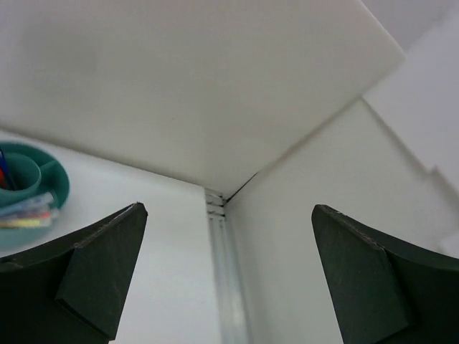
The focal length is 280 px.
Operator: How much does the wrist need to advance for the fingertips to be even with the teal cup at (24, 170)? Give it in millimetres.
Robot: I'd say 183 millimetres.
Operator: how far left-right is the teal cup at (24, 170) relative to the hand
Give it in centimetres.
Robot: Roughly 29.6 centimetres to the left.
